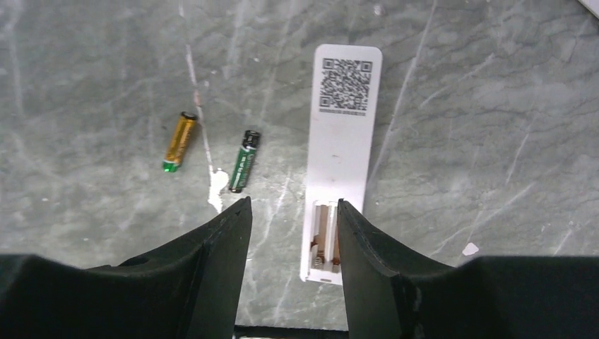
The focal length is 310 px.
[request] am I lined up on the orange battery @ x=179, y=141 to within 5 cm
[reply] No
